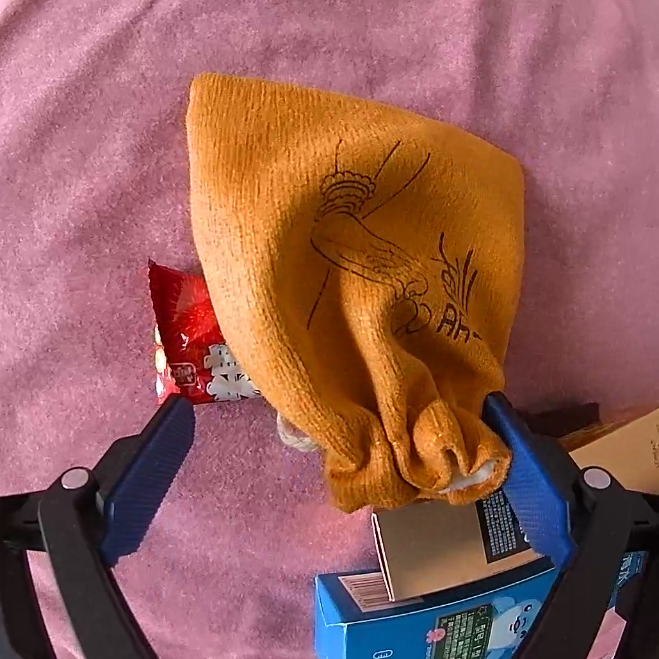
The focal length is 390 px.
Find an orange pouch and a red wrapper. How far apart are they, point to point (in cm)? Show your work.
Orange pouch: pixel (333, 249), depth: about 9.4 cm
Red wrapper: pixel (189, 339), depth: about 11.1 cm
Offset across the image: about 4.9 cm
Depth offset = 11.1 - 9.4 = 1.7 cm
Distance = sqrt(offset across the image^2 + depth offset^2) = sqrt(4.9^2 + 1.7^2) = 5.2 cm
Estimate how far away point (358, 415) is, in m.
0.086
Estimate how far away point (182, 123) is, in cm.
12.3
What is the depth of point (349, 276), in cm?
9.2
